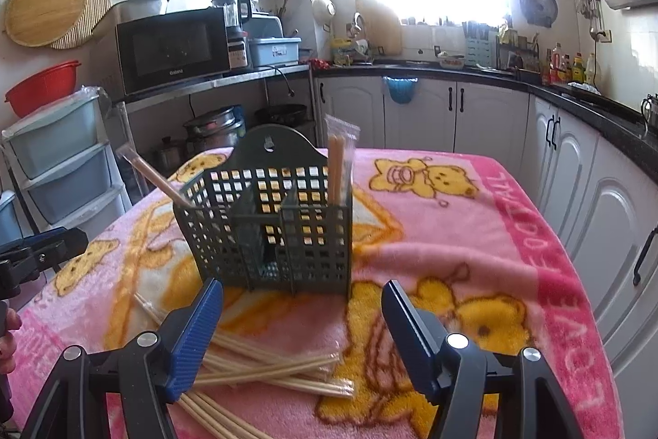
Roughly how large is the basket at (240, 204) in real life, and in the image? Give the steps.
Physical span ~ 17.7 cm
Edges: (260, 288), (267, 125)
Span in pixels = sqrt((267 - 260)**2 + (288 - 125)**2) = 163 px
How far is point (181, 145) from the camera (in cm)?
115.8
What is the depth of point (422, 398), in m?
0.173
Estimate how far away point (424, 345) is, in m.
0.074
